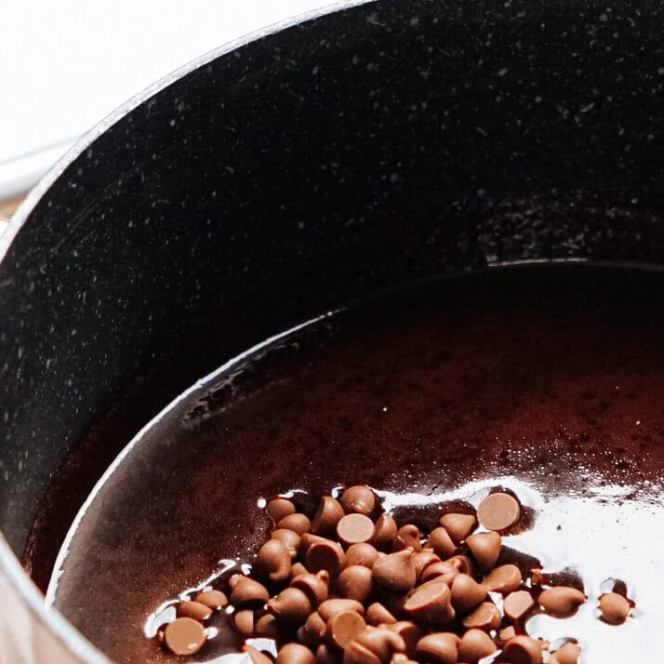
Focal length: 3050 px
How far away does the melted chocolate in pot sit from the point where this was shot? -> The melted chocolate in pot sits about 54.4 cm away.
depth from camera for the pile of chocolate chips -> 49.4 cm, roughly.
